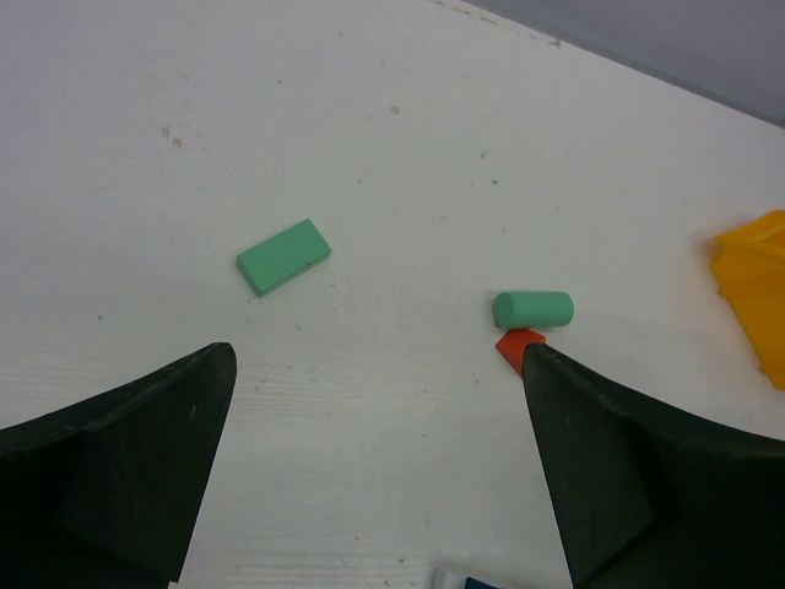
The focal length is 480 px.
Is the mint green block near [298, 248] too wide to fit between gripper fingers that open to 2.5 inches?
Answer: no
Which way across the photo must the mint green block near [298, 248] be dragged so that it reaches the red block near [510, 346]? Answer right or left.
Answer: right
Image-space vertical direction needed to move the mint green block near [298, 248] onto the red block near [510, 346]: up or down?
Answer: down
